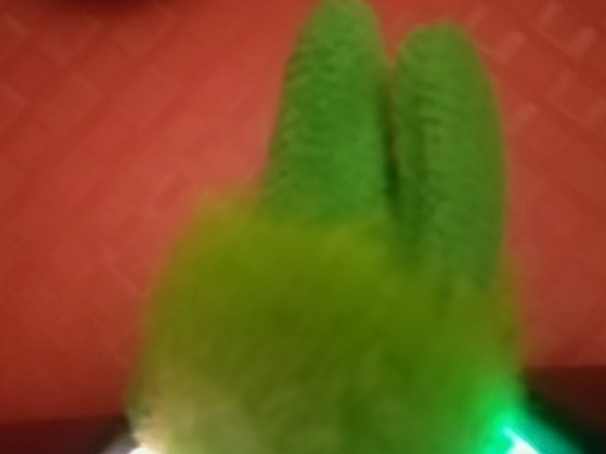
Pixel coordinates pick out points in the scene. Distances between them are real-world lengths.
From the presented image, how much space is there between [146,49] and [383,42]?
36mm

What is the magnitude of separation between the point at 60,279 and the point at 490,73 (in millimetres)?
71

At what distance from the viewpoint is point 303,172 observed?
6.5 cm

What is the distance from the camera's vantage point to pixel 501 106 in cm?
8.1

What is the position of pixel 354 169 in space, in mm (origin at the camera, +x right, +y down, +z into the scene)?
(6, -7, 65)

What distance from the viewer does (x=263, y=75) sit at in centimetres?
8.1

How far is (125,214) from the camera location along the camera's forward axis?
79mm

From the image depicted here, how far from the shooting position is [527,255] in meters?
0.077

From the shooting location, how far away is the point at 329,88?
2.71 inches

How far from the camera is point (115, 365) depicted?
7.6 cm

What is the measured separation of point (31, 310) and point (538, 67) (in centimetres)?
8.5

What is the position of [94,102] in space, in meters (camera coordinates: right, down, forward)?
(-0.032, -0.019, 0.081)

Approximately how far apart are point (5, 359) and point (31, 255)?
0.051ft

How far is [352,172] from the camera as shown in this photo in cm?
6.5

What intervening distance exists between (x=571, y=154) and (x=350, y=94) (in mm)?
37

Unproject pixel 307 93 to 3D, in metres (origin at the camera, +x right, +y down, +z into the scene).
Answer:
(0.000, -0.017, 0.070)

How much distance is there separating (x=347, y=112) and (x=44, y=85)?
48 millimetres

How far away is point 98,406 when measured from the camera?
7.5 cm
